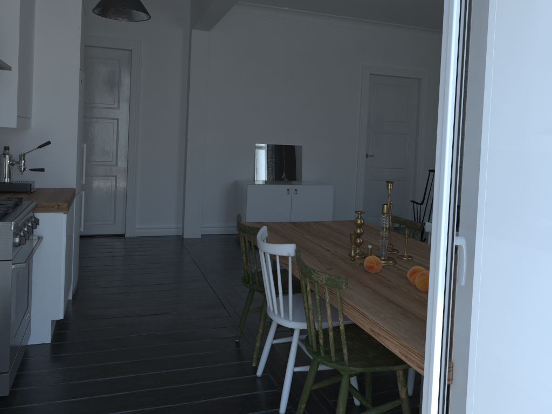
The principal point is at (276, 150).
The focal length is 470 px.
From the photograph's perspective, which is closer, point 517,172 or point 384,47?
point 384,47

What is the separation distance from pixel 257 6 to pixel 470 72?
10803mm

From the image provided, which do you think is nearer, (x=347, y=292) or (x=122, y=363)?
(x=347, y=292)

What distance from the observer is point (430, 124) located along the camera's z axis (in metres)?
7.49

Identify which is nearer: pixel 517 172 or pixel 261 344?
pixel 261 344

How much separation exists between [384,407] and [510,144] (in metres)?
14.8

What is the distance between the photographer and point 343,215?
7.04 meters

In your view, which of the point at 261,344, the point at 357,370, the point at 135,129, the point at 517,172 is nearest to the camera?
the point at 357,370

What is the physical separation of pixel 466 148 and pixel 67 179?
13.7 metres

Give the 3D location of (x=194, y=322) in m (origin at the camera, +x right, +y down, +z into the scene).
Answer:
(-0.58, 1.23, 3.38)

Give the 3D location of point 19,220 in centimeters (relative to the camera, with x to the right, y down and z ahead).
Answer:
(-125, 34, 230)

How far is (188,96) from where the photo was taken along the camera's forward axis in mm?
6037

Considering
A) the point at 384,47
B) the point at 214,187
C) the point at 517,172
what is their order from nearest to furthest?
the point at 214,187, the point at 384,47, the point at 517,172

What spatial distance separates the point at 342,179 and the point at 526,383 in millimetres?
10638

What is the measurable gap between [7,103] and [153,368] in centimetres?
183

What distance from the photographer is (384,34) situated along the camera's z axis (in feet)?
23.4

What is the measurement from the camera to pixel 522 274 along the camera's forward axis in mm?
14339

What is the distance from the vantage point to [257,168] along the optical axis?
653 centimetres

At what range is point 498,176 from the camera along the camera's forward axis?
14967 millimetres

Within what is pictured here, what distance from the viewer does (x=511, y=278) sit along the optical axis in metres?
14.3

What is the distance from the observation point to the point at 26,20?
3.20 metres

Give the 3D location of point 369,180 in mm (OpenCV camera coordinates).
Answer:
(1424, 464, 7229)

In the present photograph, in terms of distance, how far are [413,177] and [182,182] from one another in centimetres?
362
